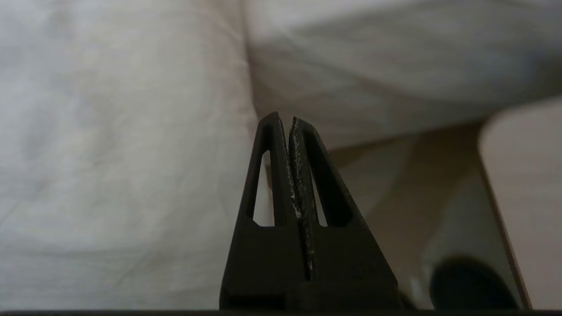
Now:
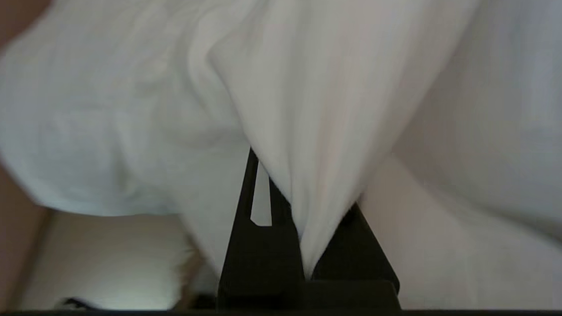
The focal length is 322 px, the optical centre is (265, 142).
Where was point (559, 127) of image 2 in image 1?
out of view
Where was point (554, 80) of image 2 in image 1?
out of view
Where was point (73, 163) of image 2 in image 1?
out of view
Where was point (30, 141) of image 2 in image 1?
out of view
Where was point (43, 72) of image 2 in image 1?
out of view
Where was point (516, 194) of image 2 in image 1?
out of view
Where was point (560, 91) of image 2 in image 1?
out of view
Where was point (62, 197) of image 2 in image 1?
out of view
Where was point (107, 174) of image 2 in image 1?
out of view
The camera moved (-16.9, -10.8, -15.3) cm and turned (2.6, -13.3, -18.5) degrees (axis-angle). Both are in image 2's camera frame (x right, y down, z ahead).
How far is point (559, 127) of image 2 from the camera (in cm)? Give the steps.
In image 1: out of view, so can't triangulate
Depth ~ 29.6 cm
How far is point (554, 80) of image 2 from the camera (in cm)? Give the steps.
In image 1: out of view, so can't triangulate
Depth ~ 29.9 cm
